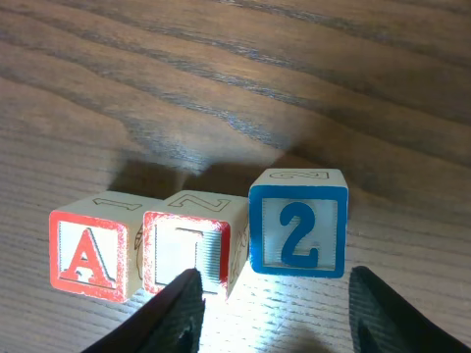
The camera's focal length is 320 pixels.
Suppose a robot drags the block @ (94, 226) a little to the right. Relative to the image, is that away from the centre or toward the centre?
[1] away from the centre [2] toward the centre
2
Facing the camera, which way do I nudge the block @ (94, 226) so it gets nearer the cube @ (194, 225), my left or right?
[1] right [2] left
2
